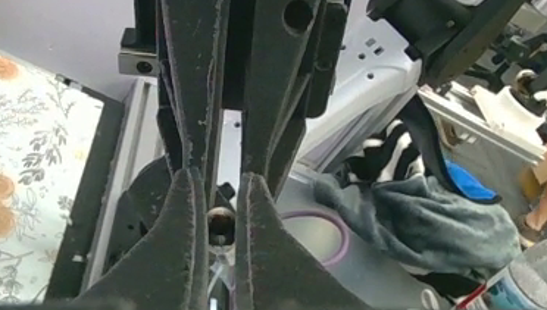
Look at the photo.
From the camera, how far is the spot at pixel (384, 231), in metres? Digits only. 0.848
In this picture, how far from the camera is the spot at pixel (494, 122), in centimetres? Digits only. 141.4
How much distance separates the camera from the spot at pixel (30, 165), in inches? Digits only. 24.5
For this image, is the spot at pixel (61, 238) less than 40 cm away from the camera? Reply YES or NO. NO.
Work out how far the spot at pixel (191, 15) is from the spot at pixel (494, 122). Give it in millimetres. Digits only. 1344
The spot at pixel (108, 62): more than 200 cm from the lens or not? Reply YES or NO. NO.
